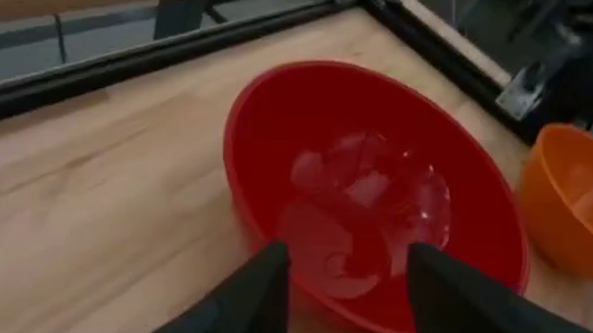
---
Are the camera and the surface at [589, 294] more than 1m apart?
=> No
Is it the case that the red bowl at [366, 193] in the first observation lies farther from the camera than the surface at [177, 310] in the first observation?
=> Yes
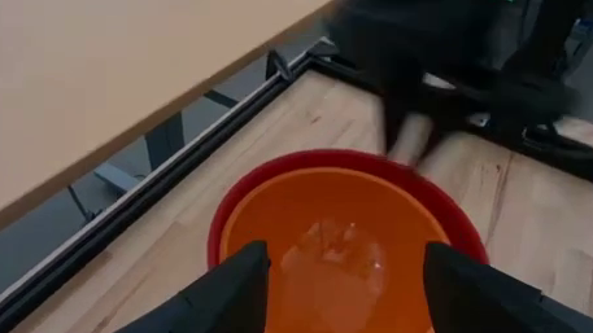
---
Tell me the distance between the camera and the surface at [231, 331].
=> Around 0.070m
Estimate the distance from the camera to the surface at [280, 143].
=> Around 0.645m
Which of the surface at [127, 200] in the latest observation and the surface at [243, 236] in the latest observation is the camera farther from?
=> The surface at [127, 200] in the latest observation
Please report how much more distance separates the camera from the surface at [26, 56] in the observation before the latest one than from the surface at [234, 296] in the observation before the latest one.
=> Around 0.329m
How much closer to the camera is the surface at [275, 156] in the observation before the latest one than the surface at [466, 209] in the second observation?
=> 0.206m
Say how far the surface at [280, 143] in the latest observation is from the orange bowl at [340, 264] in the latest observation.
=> Around 0.247m
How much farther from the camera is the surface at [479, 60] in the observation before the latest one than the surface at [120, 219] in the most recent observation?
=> 0.319m
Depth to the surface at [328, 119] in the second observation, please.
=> Around 0.702m
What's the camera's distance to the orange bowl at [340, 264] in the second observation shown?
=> Around 0.458m
